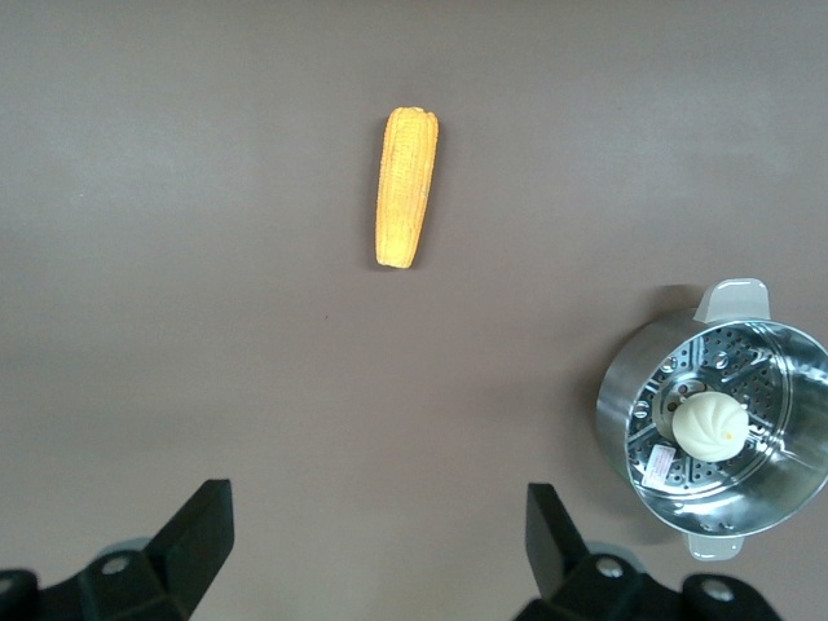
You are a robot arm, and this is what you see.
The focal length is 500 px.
Q: lateral offset of the corn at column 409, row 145 from the end effector's fingertips.
Right 0.6 cm.
What's the range from the camera to the corn?
1) 47.4 cm
2) 99.2 cm
1)
Tell me whether the corn is above or below the gripper axis in the wrist view, and how far.
1) up 18.1 cm
2) down 18.1 cm
1)
